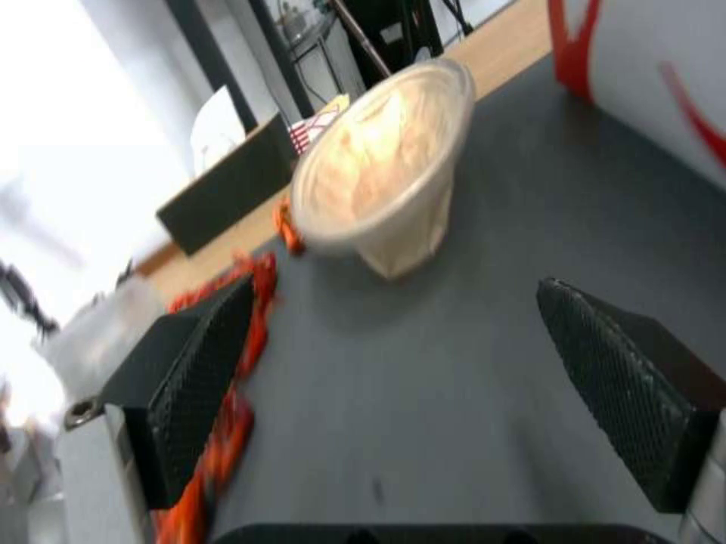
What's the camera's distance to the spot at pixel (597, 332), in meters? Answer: 0.096 m
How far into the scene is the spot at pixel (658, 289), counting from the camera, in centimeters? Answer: 18.9 cm
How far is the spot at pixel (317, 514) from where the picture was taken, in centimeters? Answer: 19.0 cm
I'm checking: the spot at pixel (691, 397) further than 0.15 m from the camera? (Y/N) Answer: N
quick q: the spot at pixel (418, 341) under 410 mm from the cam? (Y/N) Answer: Y
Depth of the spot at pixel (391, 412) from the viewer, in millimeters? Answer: 214 mm
